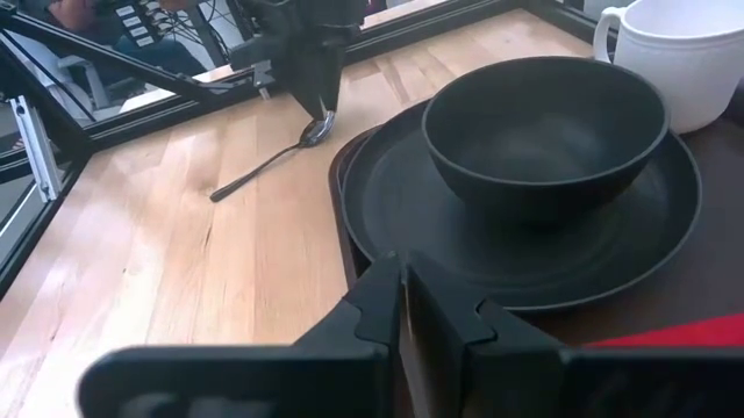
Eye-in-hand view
Q1. From the fingertips, how would one move along the gripper's axes to arrive at the red napkin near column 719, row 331?
A1. Right by 6.9in / down by 3.0in / forward by 2.7in

